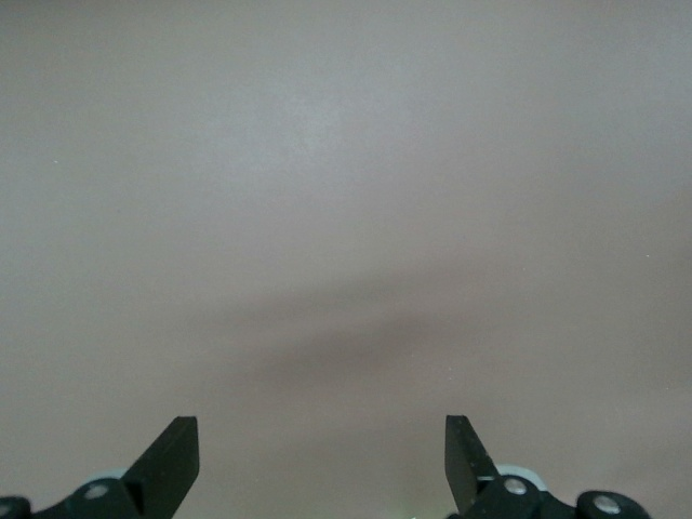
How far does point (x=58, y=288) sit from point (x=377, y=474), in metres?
0.543 m
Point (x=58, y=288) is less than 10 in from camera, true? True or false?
False
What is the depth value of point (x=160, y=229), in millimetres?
569 mm
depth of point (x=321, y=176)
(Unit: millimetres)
570 mm
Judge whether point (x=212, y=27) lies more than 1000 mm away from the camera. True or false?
False
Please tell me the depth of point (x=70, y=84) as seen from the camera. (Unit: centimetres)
52.9 cm
